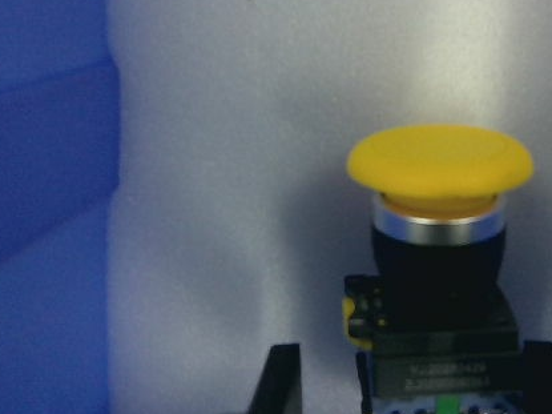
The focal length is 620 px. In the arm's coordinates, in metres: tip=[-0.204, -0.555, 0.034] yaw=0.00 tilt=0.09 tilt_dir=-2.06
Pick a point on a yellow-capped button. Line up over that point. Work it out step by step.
Yellow-capped button: at (432, 169)
Spot straight below the gripper: (411, 375)
Offset right in the image ≈ 0.005 m
Offset up in the image ≈ 0.058 m
Image right, in the arm's axes = (cos(yaw), sin(yaw)) = (cos(0.00), sin(0.00)) = (1.000, 0.000)
Image up, in the arm's axes = (-sin(yaw), cos(yaw)) = (0.000, 1.000)
Move = offset right × image right + offset up × image up = 0.005 × (1.000, 0.000) + 0.058 × (0.000, 1.000) = (0.005, 0.058) m
New position = tip + move = (-0.204, -0.555) + (0.005, 0.058) = (-0.199, -0.497) m
Distance to move = √(0.005² + 0.058²) = 0.058 m
Lined up already (within 0.02 m)? 0.058 ≥ 0.02, so no
